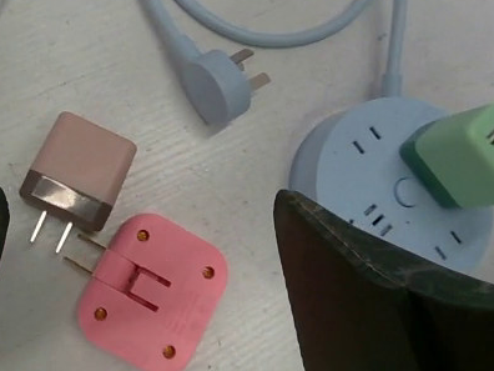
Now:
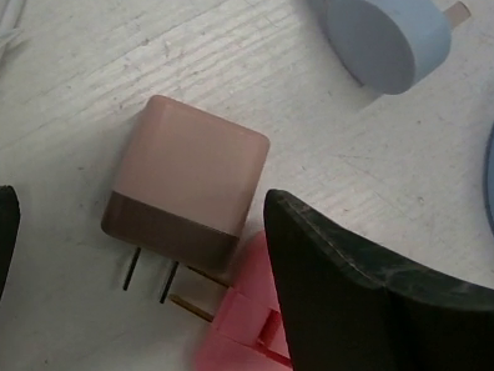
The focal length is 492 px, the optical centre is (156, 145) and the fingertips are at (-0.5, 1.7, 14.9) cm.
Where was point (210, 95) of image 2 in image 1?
[103, 120]
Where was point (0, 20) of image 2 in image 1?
out of view
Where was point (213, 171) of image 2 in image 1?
[98, 161]
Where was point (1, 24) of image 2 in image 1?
out of view
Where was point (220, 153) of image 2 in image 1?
[102, 149]
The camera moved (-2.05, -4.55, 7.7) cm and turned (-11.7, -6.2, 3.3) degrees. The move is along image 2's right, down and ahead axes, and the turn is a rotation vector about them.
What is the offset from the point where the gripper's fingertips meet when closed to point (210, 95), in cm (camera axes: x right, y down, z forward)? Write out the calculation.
Same point in image 1: (103, 120)
Lens distortion: small
Corrected for the turn = (103, 120) rotated by (11.7, 6.2, -3.3) degrees = (151, 19)
Shift in y = 19 - 95 = -76 px
Pixels from centre = 19 - 145 = -126 px
Depth = (focal length * move down - pixels from centre * move ahead) / shift = (492 * (-4.55) - (-126) * 7.7) / (-76) = (-2238.6 - (-970.2)) / (-76) = -1268.4 / (-76) = 16.7 cm
Right of the camera = (x - centre x) * depth / focal length = (210 - 156) * 16.7 / 492 = 1.8 cm
Down from the camera = (y - centre y) * depth / focal length = (95 - 145) * 16.7 / 492 = -1.7 cm
Offset = (right, down, depth) - fingertips = (1.8, -1.7, 16.7) - (-0.5, 1.7, 14.9) = (2.3, -3.4, 1.8) cm
Is that point where the fingertips would close? no
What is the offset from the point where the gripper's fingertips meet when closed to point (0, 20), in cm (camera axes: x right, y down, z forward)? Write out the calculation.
Same point in image 1: out of view, so can't triangulate
Estimated depth: about 15.2 cm
Right of the camera = (x - centre x) * depth / focal length = (0 - 156) * 15.2 / 492 = -4.8 cm
Down from the camera = (y - centre y) * depth / focal length = (20 - 145) * 15.2 / 492 = -3.9 cm
Offset = (right, down, depth) - fingertips = (-4.8, -3.9, 15.2) - (-0.5, 1.7, 14.9) = (-4.3, -5.6, 0.3) cm
Is that point where the fingertips would close? no
